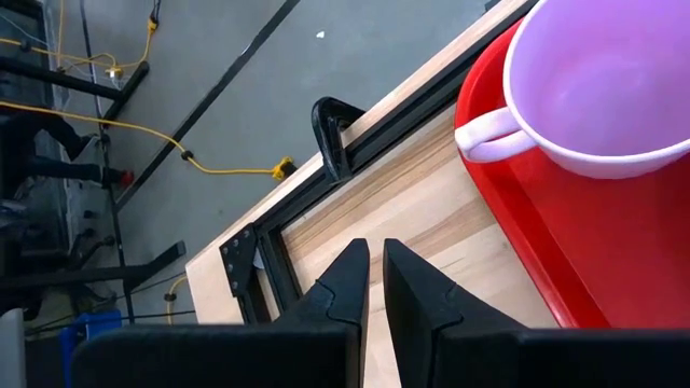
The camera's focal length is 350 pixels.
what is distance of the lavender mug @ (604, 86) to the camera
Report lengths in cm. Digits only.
20.6
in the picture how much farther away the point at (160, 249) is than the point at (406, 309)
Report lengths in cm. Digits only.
214.3
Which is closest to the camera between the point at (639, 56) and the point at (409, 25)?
point at (639, 56)
